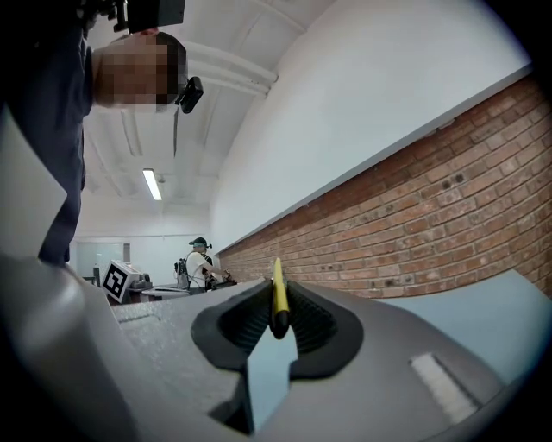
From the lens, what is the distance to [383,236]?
0.53 meters

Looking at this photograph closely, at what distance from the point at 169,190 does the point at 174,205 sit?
75.1 centimetres

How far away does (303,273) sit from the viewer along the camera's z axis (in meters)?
0.95

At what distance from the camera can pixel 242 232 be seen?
1.55 m

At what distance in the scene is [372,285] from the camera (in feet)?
1.80

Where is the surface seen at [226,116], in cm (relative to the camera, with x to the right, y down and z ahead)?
(-74.7, -145.1, 150.6)

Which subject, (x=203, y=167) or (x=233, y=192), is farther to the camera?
(x=203, y=167)

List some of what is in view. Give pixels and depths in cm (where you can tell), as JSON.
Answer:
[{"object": "table", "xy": [483, 301]}, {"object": "knife", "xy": [278, 293], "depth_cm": 9.9}]

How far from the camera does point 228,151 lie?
84.88 inches

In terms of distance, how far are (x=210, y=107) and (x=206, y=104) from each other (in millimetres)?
69

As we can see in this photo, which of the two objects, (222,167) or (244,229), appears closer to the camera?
(244,229)

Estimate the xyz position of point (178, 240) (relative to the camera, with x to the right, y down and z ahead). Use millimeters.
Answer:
(-2835, 623, 3119)

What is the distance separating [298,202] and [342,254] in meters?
0.41

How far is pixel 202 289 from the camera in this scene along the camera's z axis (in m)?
1.38

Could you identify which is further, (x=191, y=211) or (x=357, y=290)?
(x=191, y=211)

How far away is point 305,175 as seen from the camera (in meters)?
0.75

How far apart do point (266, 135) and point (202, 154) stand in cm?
163.7

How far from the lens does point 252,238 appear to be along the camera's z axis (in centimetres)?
164.8
